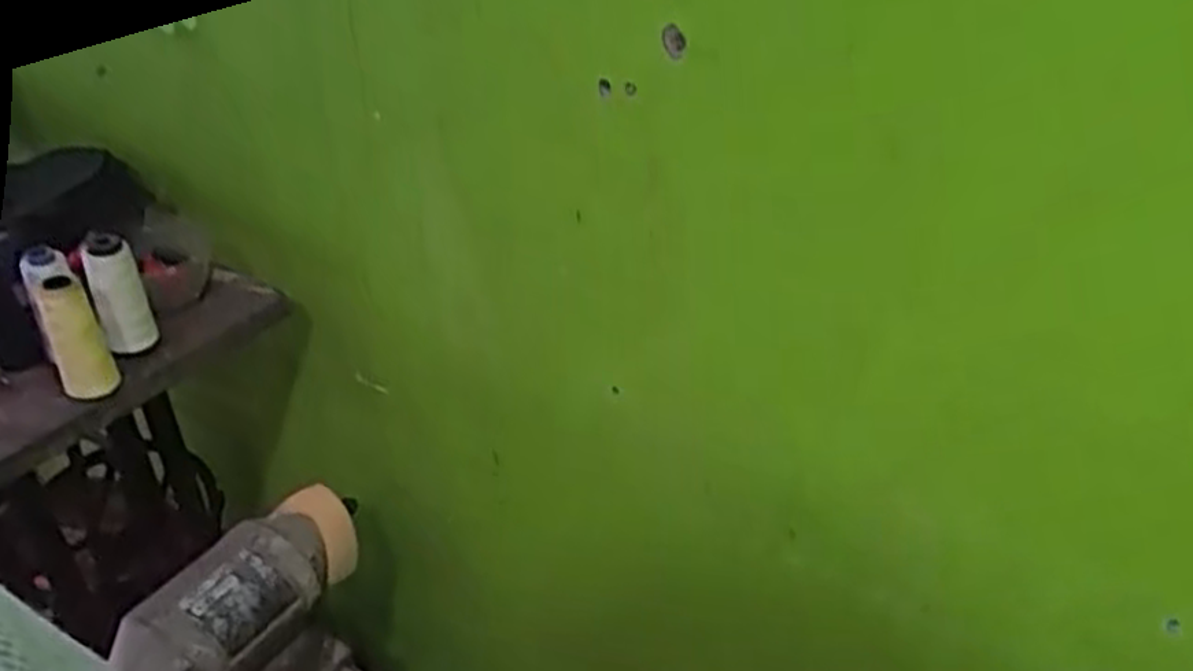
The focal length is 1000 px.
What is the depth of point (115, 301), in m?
0.943
